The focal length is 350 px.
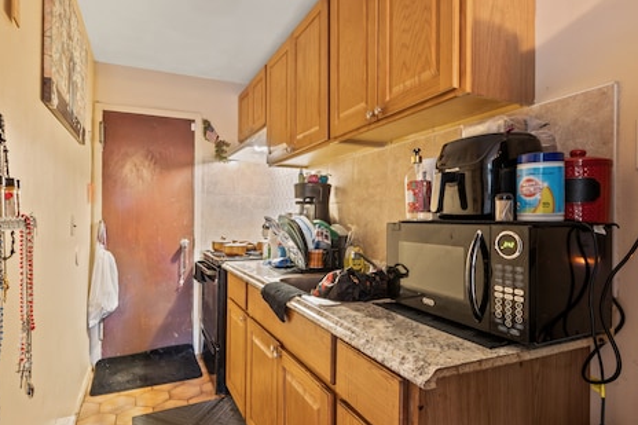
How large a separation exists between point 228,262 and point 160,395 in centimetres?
100

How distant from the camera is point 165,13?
2.05m

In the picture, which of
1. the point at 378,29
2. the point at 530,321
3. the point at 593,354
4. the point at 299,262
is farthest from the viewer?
the point at 299,262

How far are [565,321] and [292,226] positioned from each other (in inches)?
50.8

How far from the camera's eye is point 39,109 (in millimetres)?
1233

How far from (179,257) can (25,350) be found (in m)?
1.88

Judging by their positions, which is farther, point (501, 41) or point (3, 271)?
point (501, 41)

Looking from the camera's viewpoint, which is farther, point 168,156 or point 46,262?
point 168,156

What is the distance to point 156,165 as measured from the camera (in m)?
2.80

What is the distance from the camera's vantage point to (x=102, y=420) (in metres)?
1.86

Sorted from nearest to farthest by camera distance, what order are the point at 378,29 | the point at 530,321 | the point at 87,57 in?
1. the point at 530,321
2. the point at 378,29
3. the point at 87,57

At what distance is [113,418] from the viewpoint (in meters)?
1.87

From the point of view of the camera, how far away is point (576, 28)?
1.14m

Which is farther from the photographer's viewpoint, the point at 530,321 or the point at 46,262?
the point at 46,262

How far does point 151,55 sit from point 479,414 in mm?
2911

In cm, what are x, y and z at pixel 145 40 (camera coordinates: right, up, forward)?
(-122, 118, 234)

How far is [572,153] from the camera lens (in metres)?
1.00

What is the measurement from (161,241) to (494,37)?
8.59ft

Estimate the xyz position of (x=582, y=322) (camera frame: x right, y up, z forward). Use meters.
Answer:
(0.65, -0.28, 0.92)

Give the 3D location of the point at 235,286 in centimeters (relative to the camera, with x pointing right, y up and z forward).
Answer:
(-49, -43, 196)

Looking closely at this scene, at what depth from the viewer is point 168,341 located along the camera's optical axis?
2805 millimetres

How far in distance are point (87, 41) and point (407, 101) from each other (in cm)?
229

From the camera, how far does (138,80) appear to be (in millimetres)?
2765
